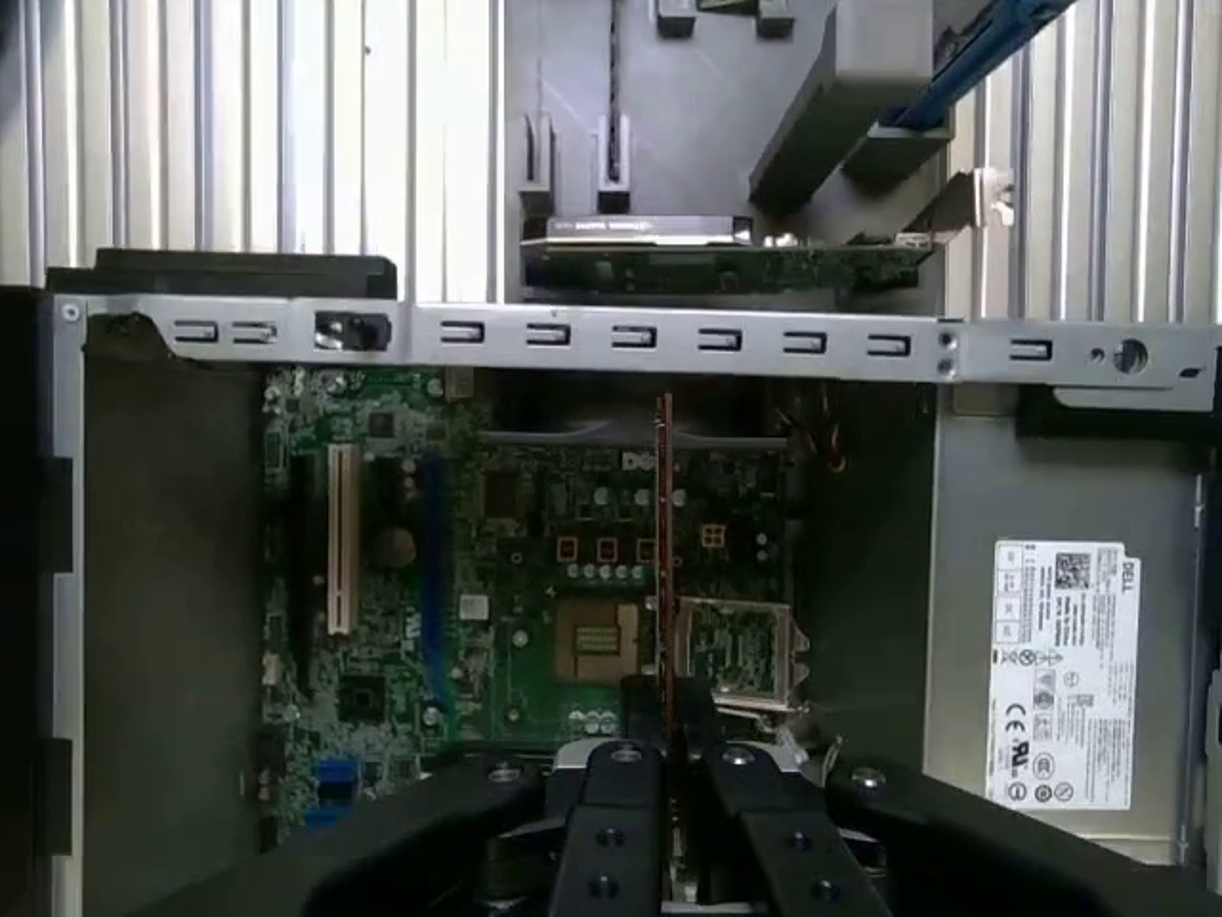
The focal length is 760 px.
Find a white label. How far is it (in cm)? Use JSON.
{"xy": [1062, 671], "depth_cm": 21.4}
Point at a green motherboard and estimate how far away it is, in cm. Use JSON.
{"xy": [497, 574], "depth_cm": 35.4}
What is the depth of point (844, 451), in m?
0.29
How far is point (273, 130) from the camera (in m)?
0.36
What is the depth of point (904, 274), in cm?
30.9
